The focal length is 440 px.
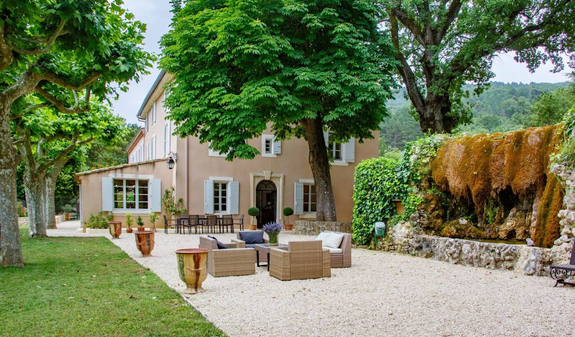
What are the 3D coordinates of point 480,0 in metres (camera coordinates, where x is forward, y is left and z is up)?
(15.60, -6.83, 5.96)

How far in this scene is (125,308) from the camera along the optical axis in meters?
5.13

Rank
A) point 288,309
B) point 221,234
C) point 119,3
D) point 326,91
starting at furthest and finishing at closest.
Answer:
1. point 221,234
2. point 326,91
3. point 119,3
4. point 288,309

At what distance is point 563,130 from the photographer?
784 centimetres

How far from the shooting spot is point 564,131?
25.5 ft

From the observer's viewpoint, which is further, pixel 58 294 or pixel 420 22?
pixel 420 22

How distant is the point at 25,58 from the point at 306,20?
8.64 meters

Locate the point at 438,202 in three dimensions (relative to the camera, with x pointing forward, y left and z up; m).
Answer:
(10.91, -3.74, -0.84)

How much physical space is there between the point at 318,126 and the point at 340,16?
379cm

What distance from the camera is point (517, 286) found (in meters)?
6.91

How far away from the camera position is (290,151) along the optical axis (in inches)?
789

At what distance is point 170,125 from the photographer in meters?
19.6

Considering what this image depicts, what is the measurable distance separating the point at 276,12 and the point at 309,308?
431 inches

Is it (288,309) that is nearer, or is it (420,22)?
(288,309)

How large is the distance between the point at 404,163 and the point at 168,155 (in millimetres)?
11427

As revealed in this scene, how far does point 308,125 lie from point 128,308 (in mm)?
11376

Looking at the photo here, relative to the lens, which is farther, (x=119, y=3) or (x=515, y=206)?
(x=515, y=206)

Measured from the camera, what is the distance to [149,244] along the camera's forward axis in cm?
1015

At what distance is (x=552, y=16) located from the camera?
52.5ft

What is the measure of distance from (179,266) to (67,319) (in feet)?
5.73

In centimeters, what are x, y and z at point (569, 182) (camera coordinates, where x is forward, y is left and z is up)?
(747, -479, -23)

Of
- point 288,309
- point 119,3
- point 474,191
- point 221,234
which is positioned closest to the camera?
point 288,309

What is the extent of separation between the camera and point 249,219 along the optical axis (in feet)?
63.0
